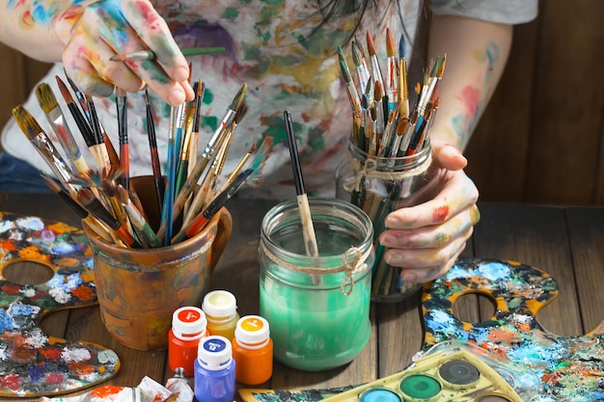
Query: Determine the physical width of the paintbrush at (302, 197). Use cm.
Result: Approx. 0.8 cm.
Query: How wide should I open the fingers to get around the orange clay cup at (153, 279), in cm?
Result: Approx. 10.3 cm.
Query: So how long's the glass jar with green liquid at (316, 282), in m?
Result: Approx. 0.137 m.
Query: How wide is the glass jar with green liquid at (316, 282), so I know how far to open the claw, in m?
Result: Approx. 0.088 m.
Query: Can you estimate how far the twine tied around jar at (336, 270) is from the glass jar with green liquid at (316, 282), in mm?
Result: Approx. 18 mm.
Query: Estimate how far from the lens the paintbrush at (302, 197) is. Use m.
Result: Approx. 1.068 m.
